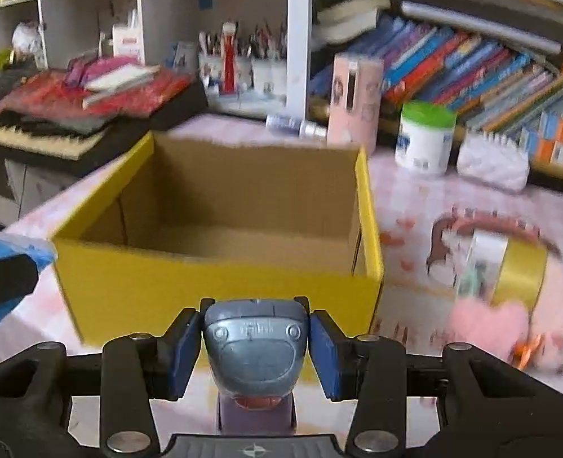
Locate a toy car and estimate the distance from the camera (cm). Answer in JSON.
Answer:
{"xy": [253, 349], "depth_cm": 11.5}

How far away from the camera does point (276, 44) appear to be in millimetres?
959

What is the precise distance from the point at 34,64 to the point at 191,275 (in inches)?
51.01

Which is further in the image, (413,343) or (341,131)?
(341,131)

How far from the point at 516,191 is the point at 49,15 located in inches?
50.68

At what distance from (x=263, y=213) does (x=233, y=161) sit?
74mm

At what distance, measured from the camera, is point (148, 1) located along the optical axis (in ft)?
2.889

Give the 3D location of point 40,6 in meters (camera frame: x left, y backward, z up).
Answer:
(0.697, -0.960, 0.655)

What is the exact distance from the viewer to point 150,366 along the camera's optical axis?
0.089 meters

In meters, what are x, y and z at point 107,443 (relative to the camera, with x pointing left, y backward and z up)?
(0.026, -0.054, -0.033)

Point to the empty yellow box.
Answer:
[211,290]

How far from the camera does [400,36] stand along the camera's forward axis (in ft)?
2.399

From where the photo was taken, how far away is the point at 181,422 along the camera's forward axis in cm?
30.6

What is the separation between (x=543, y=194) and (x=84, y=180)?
0.783 meters

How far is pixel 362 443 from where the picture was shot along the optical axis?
5.7cm

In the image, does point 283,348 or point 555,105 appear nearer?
point 283,348

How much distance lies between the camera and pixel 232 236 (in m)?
0.504

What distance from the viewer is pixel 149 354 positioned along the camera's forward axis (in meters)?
0.092

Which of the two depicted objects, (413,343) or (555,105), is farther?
(555,105)
